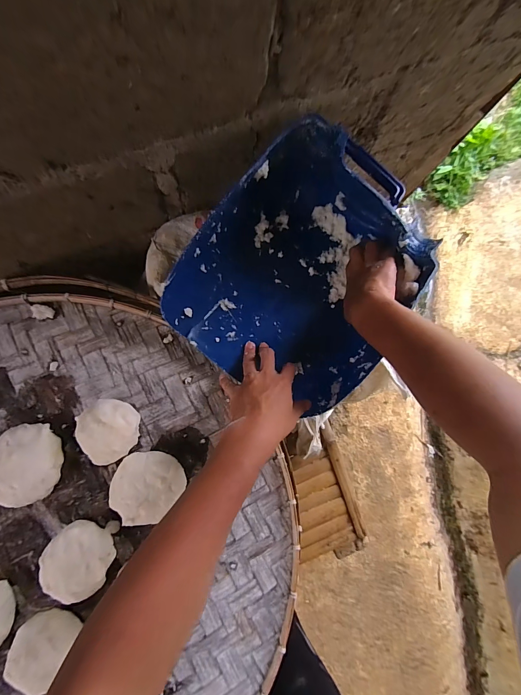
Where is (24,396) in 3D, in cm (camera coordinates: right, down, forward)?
(-35.3, 7.5, 46.9)

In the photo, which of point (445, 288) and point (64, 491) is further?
point (445, 288)

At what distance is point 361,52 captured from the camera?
37.1cm

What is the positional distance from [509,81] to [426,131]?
132 millimetres

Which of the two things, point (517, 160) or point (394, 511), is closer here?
point (394, 511)

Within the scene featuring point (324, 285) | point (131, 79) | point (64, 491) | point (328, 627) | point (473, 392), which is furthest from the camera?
point (328, 627)

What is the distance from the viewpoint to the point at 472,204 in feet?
4.335

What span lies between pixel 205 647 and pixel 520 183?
186.9 centimetres

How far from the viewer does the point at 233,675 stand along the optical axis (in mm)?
407

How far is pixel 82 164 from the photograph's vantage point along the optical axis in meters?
0.362

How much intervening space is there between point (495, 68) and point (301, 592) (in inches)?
54.53

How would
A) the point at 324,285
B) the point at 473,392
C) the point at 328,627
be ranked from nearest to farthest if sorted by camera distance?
the point at 473,392
the point at 324,285
the point at 328,627

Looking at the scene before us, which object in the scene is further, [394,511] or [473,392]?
[394,511]

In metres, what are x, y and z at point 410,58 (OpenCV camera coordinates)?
(0.194, -0.371, 0.410)

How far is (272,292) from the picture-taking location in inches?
20.45

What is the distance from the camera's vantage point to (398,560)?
1.066 m

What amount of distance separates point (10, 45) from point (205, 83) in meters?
0.163

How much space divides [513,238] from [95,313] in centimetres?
162.4

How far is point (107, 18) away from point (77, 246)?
12.29 inches

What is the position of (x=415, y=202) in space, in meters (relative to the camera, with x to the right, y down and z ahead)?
(0.680, -0.628, 1.365)

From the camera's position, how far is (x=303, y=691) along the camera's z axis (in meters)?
0.451

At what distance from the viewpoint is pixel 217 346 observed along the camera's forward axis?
18.99 inches

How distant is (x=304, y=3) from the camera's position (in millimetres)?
298
